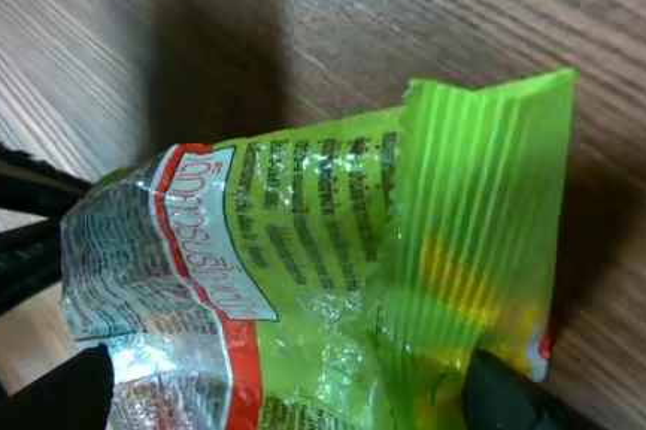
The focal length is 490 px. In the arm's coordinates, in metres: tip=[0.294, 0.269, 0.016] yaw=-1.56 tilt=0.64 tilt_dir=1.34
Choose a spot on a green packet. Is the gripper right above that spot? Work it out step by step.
Green packet: at (372, 281)
Going straight down, the gripper lands at: (294, 367)
Gap right in the image: about 0.015 m
Gap up in the image: about 0.023 m
Image right, in the arm's axes = (cos(yaw), sin(yaw)) = (cos(-1.56), sin(-1.56)) = (0.011, -1.000)
Image up, in the arm's axes = (-sin(yaw), cos(yaw)) = (1.000, 0.011)
Move = gap right * image right + gap up * image up = 0.015 * (0.011, -1.000) + 0.023 * (1.000, 0.011) = (0.023, -0.015) m
Goal = tip + move = (0.294, 0.269) + (0.023, -0.015) = (0.317, 0.254) m
Distance to move = sqrt(0.023^2 + (-0.015)^2) = 0.027 m
Lined up (within 0.02 m)? 0.027 >= 0.02, so no
